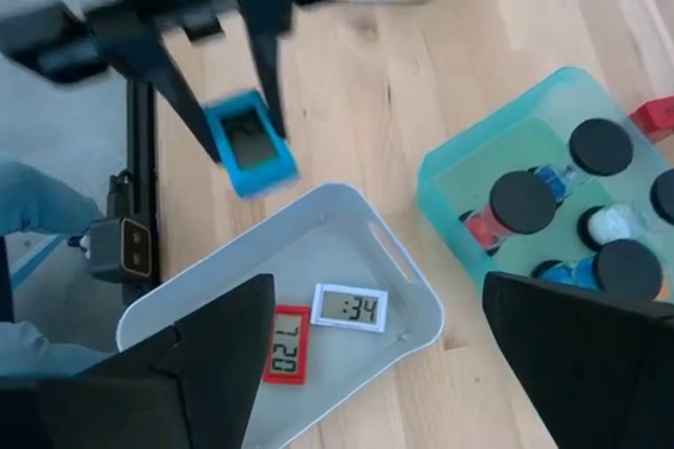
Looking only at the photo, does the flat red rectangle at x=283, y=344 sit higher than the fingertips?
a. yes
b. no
b. no
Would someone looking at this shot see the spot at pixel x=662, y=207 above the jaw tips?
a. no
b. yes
b. yes
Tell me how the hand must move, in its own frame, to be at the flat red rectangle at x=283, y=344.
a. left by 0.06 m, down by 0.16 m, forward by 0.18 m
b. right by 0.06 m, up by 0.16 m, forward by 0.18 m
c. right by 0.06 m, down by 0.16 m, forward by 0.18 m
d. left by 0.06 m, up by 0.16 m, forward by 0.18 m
a. left by 0.06 m, down by 0.16 m, forward by 0.18 m
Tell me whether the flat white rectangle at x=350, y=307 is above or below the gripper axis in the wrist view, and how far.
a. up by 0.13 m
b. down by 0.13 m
b. down by 0.13 m
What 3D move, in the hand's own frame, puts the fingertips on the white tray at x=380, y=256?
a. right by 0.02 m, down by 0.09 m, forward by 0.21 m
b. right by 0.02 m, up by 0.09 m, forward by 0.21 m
a. right by 0.02 m, down by 0.09 m, forward by 0.21 m
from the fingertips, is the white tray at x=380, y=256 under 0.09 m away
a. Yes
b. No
b. No
